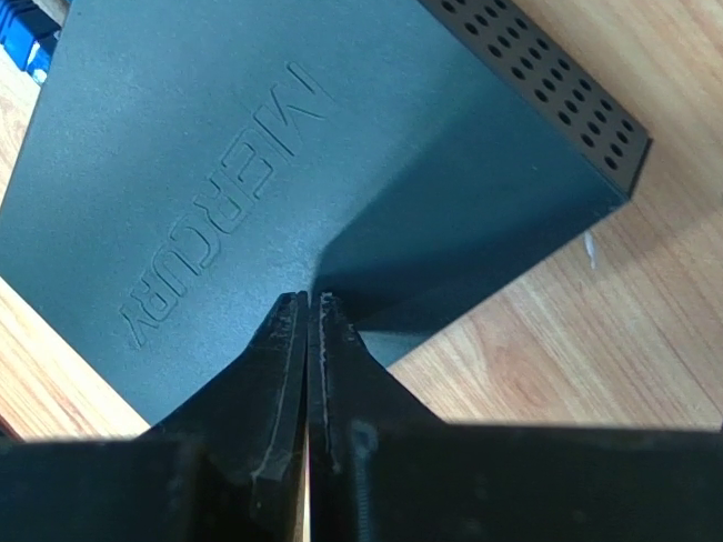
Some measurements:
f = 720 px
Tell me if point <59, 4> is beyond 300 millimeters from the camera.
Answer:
No
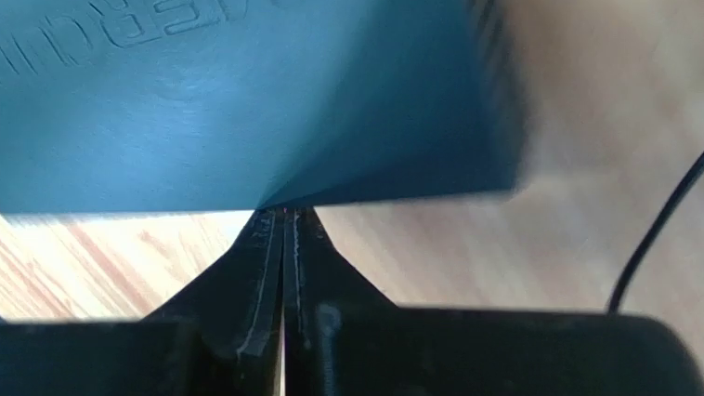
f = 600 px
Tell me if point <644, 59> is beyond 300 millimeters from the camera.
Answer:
No
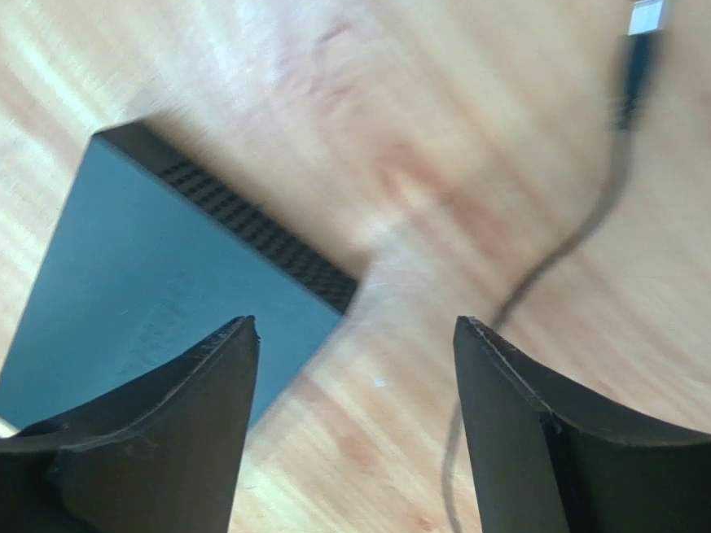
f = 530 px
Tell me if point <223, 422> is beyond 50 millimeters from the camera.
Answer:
Yes
